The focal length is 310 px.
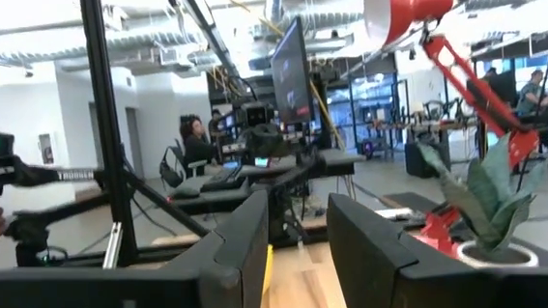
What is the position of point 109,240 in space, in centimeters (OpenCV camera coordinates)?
(-38.1, 20.2, 72.0)

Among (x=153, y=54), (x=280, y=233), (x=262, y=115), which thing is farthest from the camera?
(x=153, y=54)

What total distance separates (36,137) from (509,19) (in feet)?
23.734

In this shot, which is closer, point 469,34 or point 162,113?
point 469,34

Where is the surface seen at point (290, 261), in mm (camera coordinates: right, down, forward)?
(35, 231, 677)

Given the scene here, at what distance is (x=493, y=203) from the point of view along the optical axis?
1.423ft

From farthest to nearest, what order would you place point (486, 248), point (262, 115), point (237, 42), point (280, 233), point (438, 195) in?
point (237, 42) → point (438, 195) → point (280, 233) → point (262, 115) → point (486, 248)

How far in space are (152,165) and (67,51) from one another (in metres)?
2.280

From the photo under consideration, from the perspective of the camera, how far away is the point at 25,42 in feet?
13.563

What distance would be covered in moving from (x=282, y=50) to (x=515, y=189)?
1073 mm

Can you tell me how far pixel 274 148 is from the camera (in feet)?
2.016

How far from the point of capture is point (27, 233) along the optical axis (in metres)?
0.738

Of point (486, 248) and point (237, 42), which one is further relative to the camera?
point (237, 42)

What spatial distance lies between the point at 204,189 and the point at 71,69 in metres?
4.717

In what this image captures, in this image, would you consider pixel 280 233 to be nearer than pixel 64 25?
Yes

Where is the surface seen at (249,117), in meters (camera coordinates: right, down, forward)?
(-0.051, -0.077, 0.657)

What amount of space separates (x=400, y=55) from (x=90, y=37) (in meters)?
5.663

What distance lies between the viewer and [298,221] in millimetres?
813

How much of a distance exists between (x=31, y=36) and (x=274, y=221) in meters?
4.969

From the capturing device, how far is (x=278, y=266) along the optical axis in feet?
2.154

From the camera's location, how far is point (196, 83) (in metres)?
5.719

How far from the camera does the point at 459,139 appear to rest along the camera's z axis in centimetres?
496.1

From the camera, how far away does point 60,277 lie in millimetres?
34
